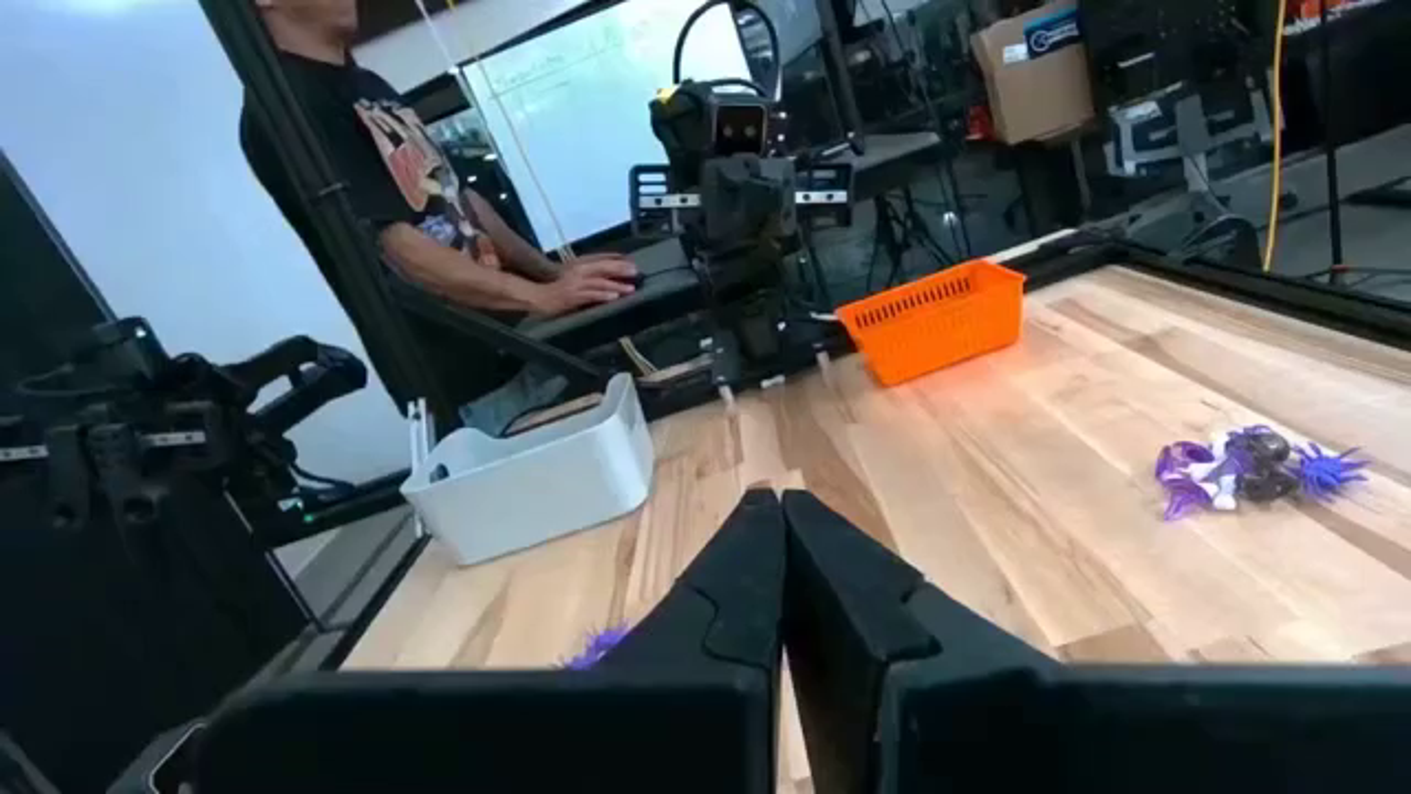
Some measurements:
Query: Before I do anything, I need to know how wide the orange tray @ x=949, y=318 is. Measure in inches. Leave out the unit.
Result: 5.7
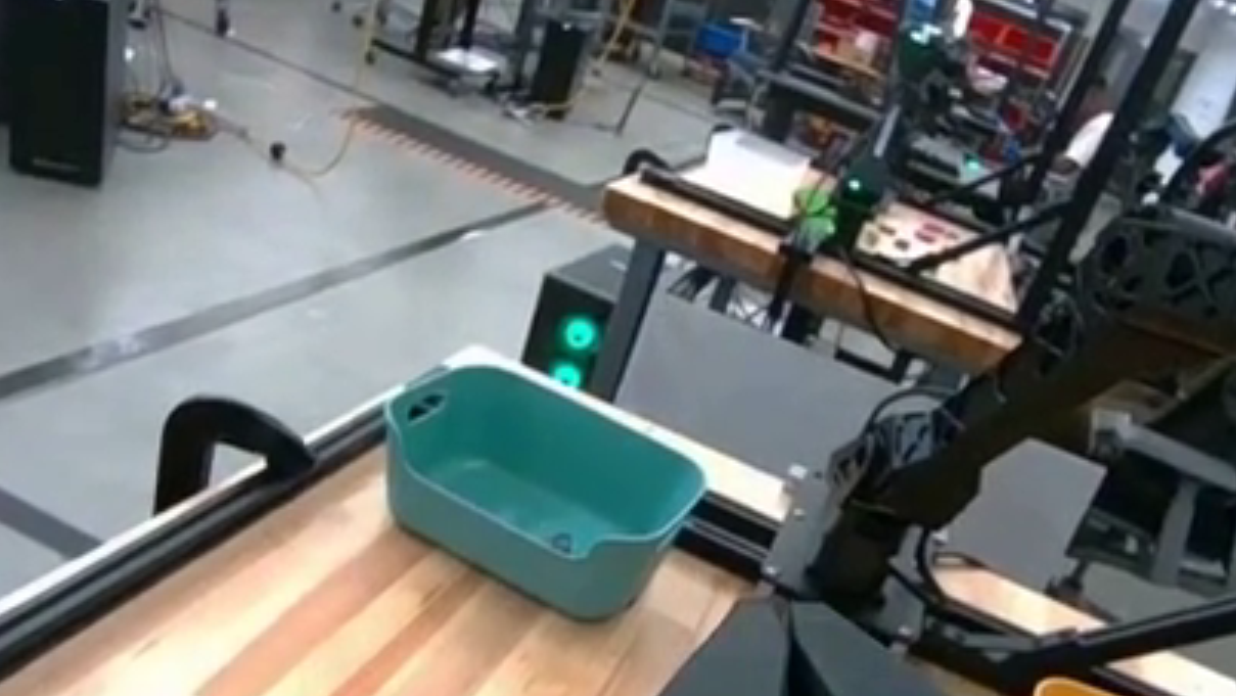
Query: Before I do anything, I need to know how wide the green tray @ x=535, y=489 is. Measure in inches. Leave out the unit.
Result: 8.3
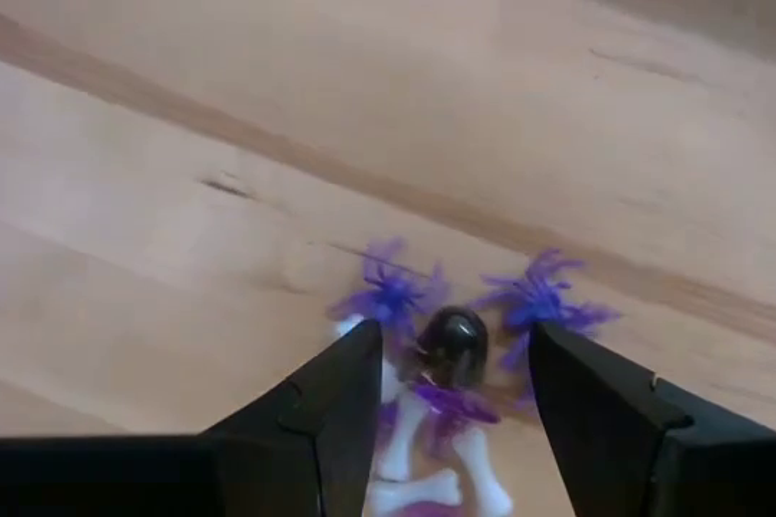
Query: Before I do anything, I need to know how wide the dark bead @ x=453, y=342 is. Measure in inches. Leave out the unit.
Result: 0.7
